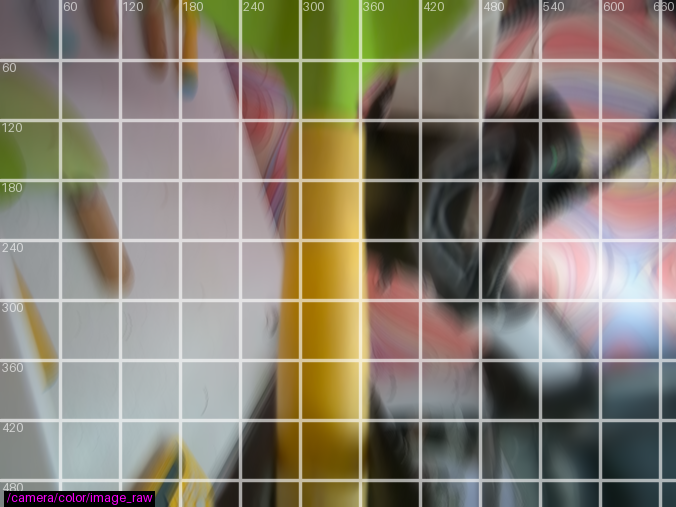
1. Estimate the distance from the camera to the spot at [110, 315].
Around 24.5 centimetres.
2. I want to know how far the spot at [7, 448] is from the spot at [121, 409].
Around 11.2 centimetres.
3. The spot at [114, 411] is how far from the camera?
Around 23.1 centimetres.
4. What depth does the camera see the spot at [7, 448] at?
Around 13.3 centimetres.
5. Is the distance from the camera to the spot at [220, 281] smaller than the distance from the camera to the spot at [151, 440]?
Nope.
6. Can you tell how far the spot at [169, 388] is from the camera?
Around 28.8 centimetres.
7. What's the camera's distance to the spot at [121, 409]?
Around 23.8 centimetres.
